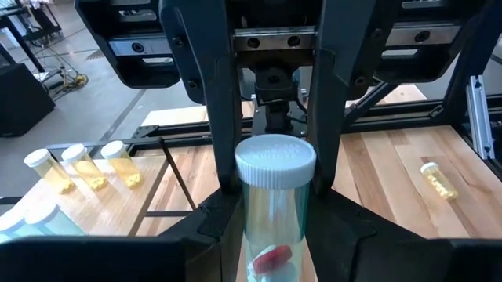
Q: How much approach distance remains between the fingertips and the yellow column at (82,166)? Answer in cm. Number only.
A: 19.2
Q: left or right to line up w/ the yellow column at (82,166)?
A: left
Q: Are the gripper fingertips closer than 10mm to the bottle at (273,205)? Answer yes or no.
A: No.
